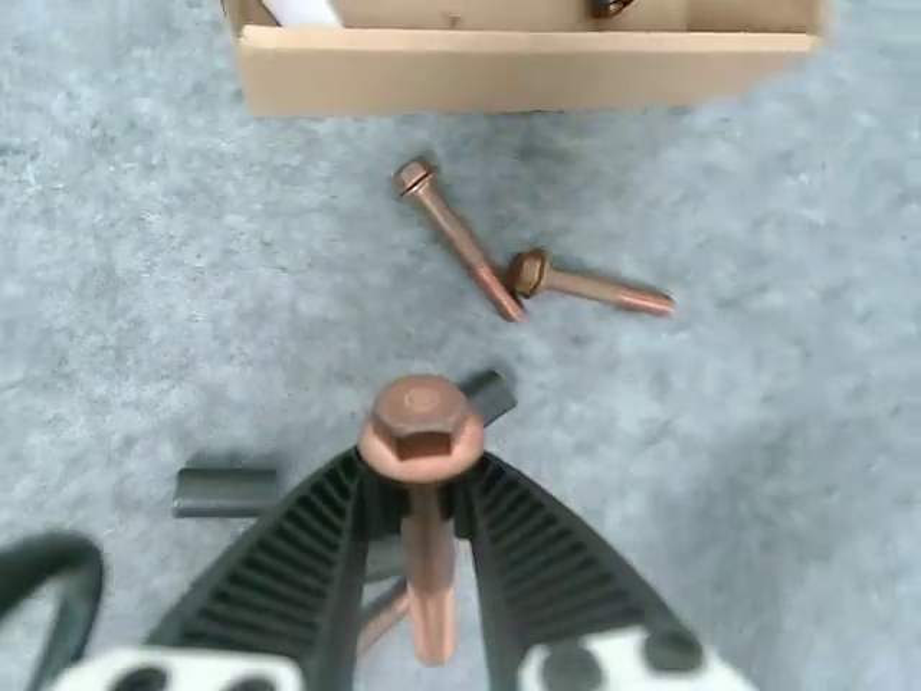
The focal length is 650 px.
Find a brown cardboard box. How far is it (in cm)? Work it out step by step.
Position in the image: (502, 68)
Opposite edges: (238, 58), (803, 58)
Span in pixels = 803 - 238 = 565 px
True span ≈ 18.5 cm
Depth = focal length × true span / span in pixels = 650 × 18.5 / 565 = 21.3 cm
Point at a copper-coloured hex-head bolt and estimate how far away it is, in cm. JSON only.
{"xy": [420, 432], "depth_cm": 11.3}
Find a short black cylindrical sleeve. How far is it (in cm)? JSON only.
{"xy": [225, 490], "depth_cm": 23.2}
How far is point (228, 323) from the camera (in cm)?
24.3
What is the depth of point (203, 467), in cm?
24.5
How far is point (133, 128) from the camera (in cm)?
23.0
